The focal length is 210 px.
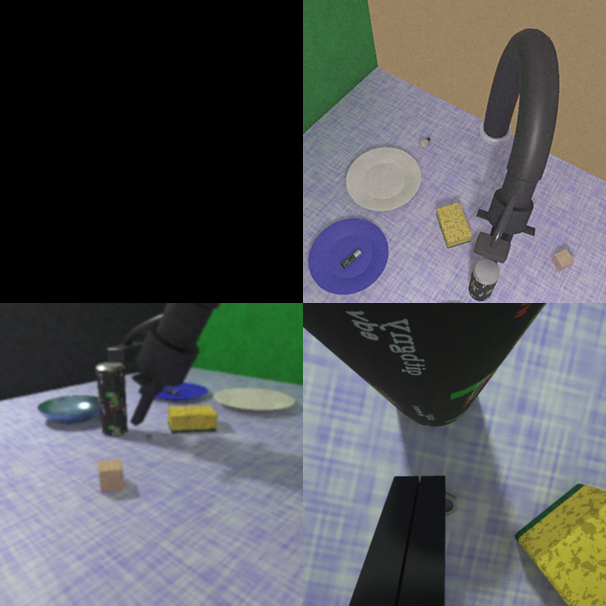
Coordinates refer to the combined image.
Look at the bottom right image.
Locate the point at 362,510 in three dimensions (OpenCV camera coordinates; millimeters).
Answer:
(-61, 37, 142)

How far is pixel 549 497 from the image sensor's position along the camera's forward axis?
15.0 centimetres

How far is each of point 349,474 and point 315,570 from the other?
2.64 inches

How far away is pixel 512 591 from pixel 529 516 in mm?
54

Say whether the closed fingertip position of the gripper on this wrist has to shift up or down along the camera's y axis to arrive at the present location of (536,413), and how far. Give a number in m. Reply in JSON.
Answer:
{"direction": "up", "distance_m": 0.044}

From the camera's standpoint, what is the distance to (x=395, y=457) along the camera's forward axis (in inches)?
5.59

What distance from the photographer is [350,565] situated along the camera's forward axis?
0.143 metres

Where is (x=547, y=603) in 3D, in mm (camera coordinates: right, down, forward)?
(66, 106, 153)

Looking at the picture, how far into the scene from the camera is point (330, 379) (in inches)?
5.41

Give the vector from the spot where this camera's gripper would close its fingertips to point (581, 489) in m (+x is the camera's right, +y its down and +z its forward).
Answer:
(0.100, 0.007, 0.032)

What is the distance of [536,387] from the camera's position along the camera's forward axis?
0.479ft

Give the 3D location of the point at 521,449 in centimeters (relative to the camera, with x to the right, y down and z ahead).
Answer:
(4.6, -0.4, 14.7)

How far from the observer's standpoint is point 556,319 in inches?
5.71

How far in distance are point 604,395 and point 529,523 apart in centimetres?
10.3

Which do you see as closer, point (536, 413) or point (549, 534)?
point (549, 534)

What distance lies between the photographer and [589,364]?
14.8 centimetres

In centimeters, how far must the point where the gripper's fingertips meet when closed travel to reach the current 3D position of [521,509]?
7.8

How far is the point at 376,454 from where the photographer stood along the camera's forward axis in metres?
0.141

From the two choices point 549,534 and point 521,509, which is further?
point 521,509

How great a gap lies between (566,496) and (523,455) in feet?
0.131

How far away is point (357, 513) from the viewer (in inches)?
5.58

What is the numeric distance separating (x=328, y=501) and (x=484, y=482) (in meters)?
0.103

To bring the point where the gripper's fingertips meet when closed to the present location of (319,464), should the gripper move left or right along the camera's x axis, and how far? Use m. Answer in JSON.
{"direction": "left", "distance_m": 0.070}

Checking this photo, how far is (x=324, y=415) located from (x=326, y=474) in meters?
0.038
